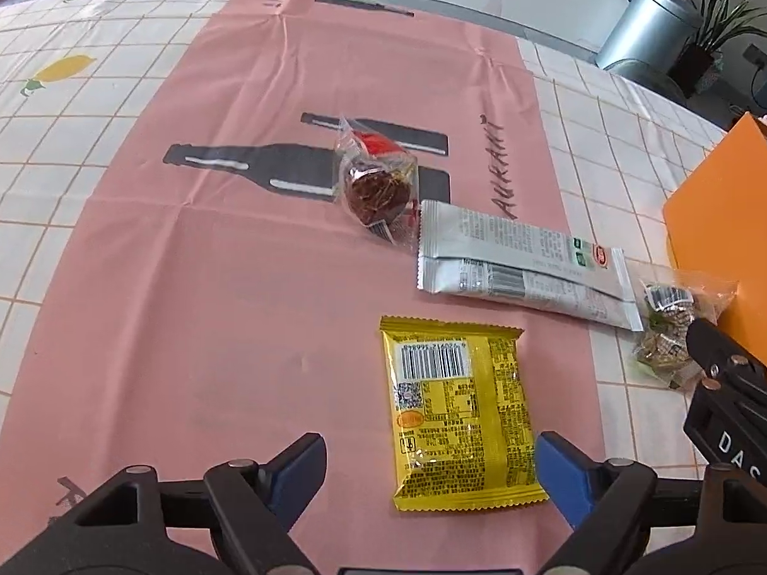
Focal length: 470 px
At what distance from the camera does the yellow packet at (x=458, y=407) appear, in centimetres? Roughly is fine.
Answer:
20 cm.
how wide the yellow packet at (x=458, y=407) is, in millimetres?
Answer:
It measures about 61 mm.
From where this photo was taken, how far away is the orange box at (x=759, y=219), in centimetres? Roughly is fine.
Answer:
It's 24 cm away.
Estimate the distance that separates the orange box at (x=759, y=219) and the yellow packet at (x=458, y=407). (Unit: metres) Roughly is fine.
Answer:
roughly 0.23 m
